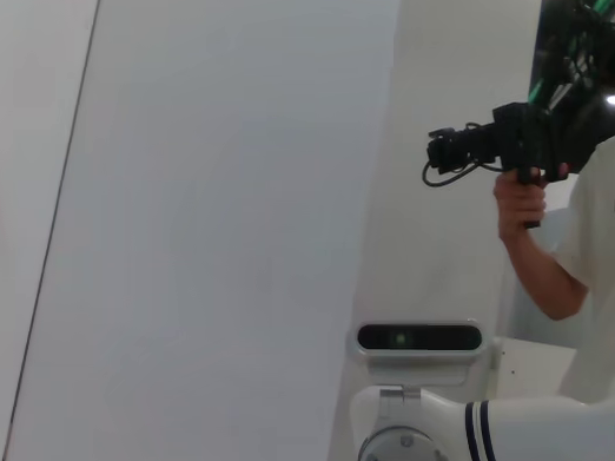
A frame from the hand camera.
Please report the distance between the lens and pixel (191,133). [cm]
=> approximately 96.2cm
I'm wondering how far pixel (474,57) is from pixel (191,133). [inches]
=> approximately 51.0in
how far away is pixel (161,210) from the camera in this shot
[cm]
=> approximately 94.2cm
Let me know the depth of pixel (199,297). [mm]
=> approximately 924mm
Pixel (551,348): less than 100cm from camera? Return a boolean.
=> false
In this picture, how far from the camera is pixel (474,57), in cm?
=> approximately 203.8cm
